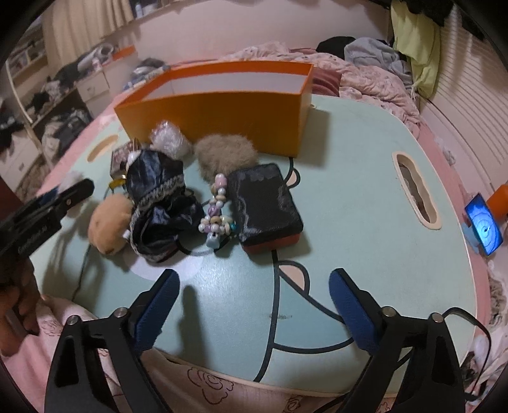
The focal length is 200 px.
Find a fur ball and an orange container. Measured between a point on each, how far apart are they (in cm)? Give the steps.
Fur ball: pixel (221, 154), depth ≈ 14.6 cm
Orange container: pixel (260, 101), depth ≈ 13.7 cm
Offset in the image plane ≈ 5.3 cm
Depth offset = 14.6 - 13.7 = 0.9 cm
Total distance = √(offset in the image plane² + depth offset²) = √(5.3² + 0.9²) = 5.4 cm
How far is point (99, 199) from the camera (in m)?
0.181
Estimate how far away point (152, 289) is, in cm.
8.3
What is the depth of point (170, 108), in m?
0.165
